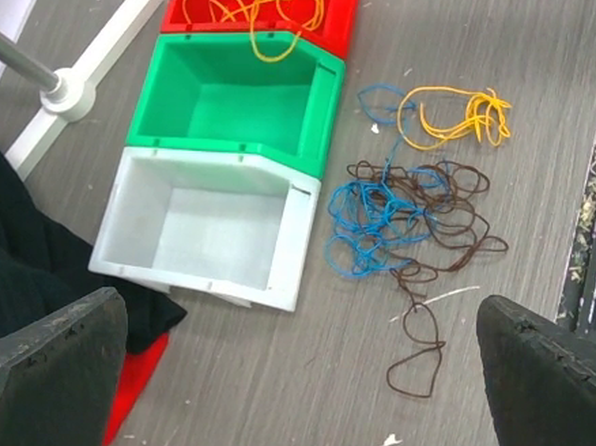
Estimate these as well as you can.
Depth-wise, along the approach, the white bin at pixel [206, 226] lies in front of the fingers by 29.7cm.
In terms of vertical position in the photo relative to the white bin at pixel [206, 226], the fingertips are further down.
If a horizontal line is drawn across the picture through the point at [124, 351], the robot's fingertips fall above it.
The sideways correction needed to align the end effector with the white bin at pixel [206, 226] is 9.9cm to the left.
